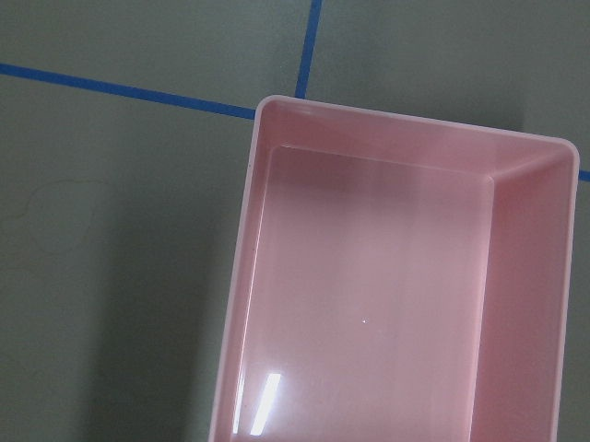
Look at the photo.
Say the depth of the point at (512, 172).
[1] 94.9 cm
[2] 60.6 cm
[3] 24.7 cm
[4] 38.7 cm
[4]
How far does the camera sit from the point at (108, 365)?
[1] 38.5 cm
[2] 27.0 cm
[1]
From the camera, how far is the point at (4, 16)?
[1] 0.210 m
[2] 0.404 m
[2]
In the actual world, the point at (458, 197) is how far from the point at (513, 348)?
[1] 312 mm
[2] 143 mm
[2]
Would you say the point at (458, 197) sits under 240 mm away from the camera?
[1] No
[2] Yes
[1]
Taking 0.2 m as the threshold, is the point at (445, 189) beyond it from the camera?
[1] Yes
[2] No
[1]
